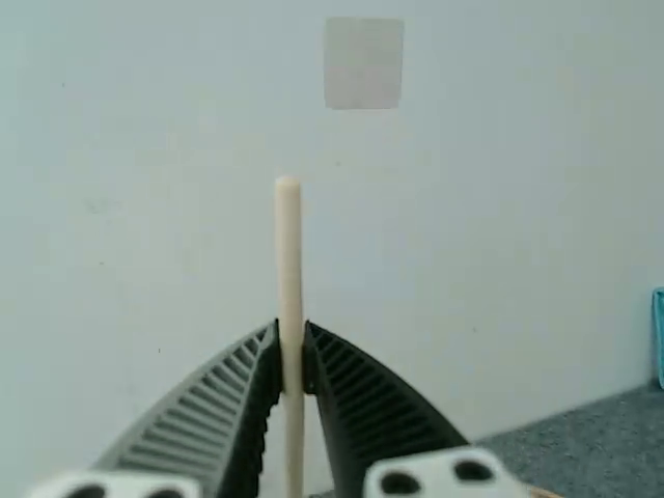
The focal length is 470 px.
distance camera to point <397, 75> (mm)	338
